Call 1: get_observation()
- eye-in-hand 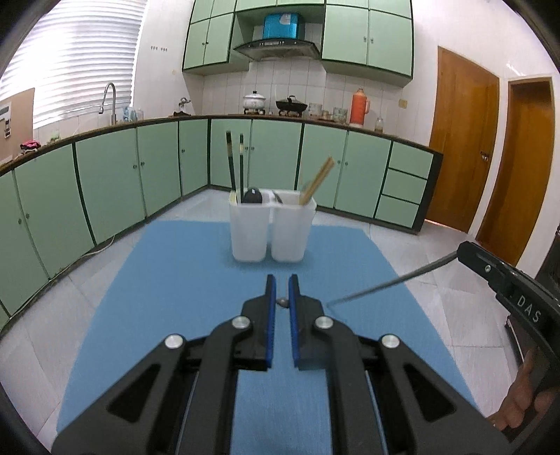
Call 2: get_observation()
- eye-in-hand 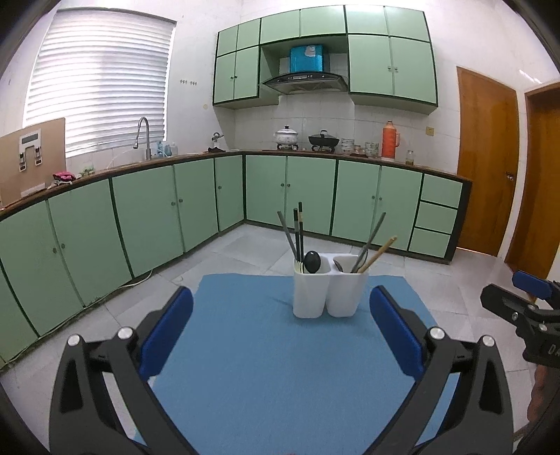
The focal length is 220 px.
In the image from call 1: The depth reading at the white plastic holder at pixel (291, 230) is 39.1 cm.
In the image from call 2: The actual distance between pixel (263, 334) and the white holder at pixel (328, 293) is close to 15.8 cm.
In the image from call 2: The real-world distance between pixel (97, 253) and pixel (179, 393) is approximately 118.6 cm.
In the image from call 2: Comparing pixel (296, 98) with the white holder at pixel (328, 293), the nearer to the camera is the white holder at pixel (328, 293).
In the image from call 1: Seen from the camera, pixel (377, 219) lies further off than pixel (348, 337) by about 173.2 cm.
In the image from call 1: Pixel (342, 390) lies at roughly 4.5 cm from the camera.
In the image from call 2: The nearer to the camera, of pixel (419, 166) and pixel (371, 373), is pixel (371, 373).
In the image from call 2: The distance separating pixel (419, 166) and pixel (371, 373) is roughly 173.0 cm.
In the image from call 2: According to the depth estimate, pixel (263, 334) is 39.5 cm from the camera.
